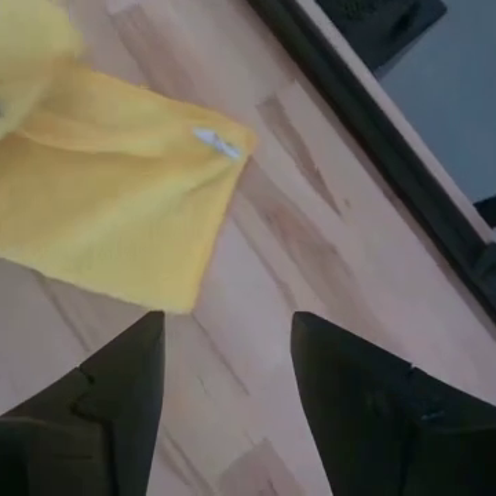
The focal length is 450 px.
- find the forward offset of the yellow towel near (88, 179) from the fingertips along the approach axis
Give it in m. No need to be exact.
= 0.21
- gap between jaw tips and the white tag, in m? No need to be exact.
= 0.24
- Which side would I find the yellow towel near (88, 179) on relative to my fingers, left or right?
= left
